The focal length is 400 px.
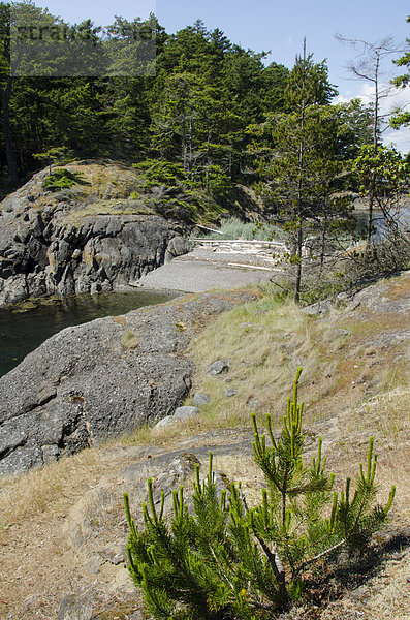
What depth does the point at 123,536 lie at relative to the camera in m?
4.40

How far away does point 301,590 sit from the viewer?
239cm

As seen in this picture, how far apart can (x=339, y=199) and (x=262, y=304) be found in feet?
12.6

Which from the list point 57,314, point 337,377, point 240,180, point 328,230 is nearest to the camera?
point 337,377

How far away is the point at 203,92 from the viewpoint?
36.6 m

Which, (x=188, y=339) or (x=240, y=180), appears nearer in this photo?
(x=188, y=339)

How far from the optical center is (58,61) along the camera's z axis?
40.1 m

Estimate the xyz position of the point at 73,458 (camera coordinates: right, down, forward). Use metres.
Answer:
(-2.41, 2.72, 7.39)

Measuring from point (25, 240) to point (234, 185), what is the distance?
25.0 m

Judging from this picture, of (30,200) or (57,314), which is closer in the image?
(57,314)

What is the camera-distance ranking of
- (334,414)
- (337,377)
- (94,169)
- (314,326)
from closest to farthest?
(334,414), (337,377), (314,326), (94,169)

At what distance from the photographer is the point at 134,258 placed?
26797mm

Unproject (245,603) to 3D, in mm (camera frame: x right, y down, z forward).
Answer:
(221, 1612, 2207)

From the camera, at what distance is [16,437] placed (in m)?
8.06

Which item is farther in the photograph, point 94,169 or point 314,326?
point 94,169

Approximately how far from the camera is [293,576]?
2461 millimetres

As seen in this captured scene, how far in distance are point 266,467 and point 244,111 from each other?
156ft

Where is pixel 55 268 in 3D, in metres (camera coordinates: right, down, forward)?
(-9.86, -2.75, 26.47)

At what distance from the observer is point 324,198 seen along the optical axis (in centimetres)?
1227

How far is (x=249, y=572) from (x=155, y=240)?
2685 centimetres

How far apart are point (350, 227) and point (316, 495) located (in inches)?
424

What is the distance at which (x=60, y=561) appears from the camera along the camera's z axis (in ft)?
13.8

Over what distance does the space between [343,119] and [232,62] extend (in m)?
47.3
